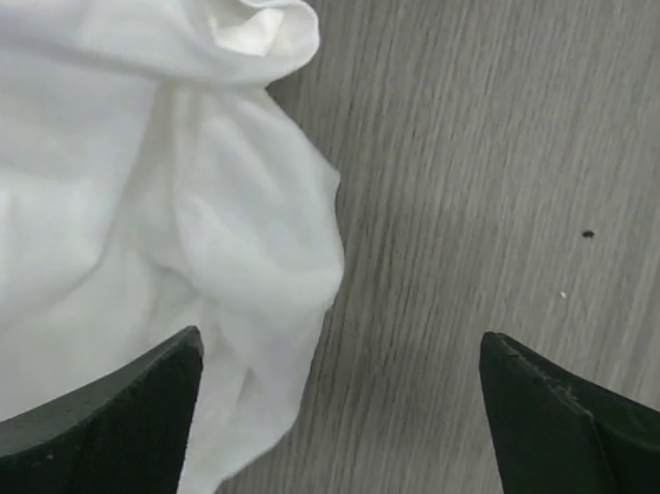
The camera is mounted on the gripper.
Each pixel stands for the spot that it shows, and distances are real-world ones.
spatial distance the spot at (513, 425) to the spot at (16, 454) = 97 millimeters
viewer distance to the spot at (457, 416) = 204 millimeters
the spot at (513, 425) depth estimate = 120 millimeters
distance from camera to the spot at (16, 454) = 71 millimeters
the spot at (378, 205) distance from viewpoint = 195 millimeters
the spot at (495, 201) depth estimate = 192 millimeters
